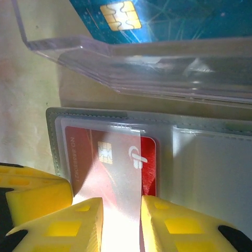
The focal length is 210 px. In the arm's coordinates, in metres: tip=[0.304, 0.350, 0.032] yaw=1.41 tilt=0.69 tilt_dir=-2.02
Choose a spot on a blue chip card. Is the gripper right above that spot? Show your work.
Blue chip card: at (170, 15)
Spot straight below the gripper: (131, 199)
Gap right in the picture ≈ 0.027 m
Gap up in the picture ≈ 0.071 m
Picture right, in the arm's axes = (cos(yaw), sin(yaw)) = (cos(1.41), sin(1.41)) = (0.160, 0.987)
Picture up, in the arm's axes = (-sin(yaw), cos(yaw)) = (-0.987, 0.160)
Move = gap right * picture right + gap up * picture up = 0.027 * (0.160, 0.987) + 0.071 * (-0.987, 0.160) = (-0.066, 0.038) m
Goal = tip + move = (0.304, 0.350) + (-0.066, 0.038) = (0.238, 0.388) m
Distance to move = sqrt((-0.066)^2 + 0.038^2) = 0.076 m
Lined up (within 0.02 m)? 0.076 >= 0.02, so no
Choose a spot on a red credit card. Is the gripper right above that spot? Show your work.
Red credit card: at (107, 158)
Spot straight below the gripper: (131, 199)
Gap right in the picture ≈ -0.013 m
Gap up in the picture ≈ 0.018 m
Picture right, in the arm's axes = (cos(yaw), sin(yaw)) = (cos(1.41), sin(1.41)) = (0.160, 0.987)
Picture up, in the arm's axes = (-sin(yaw), cos(yaw)) = (-0.987, 0.160)
Move = gap right * picture right + gap up * picture up = -0.013 * (0.160, 0.987) + 0.018 * (-0.987, 0.160) = (-0.020, -0.010) m
Goal = tip + move = (0.304, 0.350) + (-0.020, -0.010) = (0.284, 0.340) m
Distance to move = sqrt((-0.020)^2 + (-0.010)^2) = 0.022 m
Lined up (within 0.02 m)? 0.022 >= 0.02, so no
